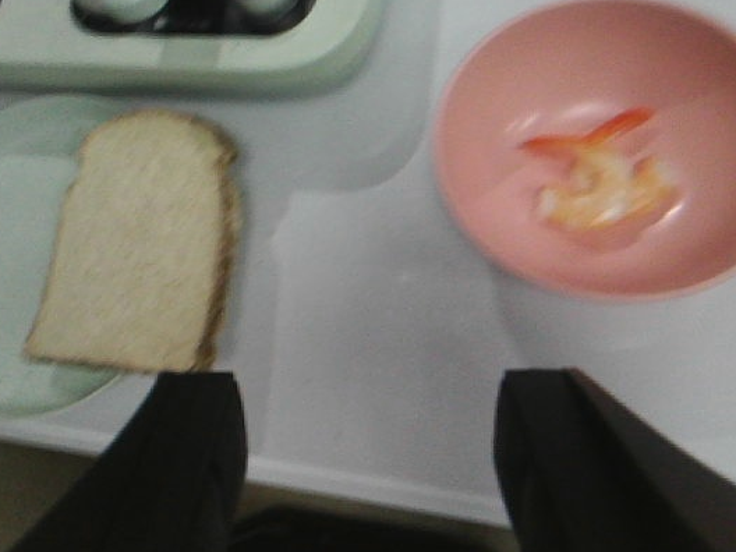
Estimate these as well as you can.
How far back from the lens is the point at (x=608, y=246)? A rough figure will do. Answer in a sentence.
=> The estimated depth of the point at (x=608, y=246) from the camera is 30 centimetres.
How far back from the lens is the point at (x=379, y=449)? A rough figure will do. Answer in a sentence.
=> The estimated depth of the point at (x=379, y=449) from the camera is 31 centimetres.
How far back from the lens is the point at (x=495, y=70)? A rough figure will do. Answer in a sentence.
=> The estimated depth of the point at (x=495, y=70) from the camera is 30 centimetres.
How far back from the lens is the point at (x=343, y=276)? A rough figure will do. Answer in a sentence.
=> The estimated depth of the point at (x=343, y=276) from the camera is 34 centimetres.
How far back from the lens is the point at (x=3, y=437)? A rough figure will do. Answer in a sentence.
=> The estimated depth of the point at (x=3, y=437) from the camera is 37 centimetres.
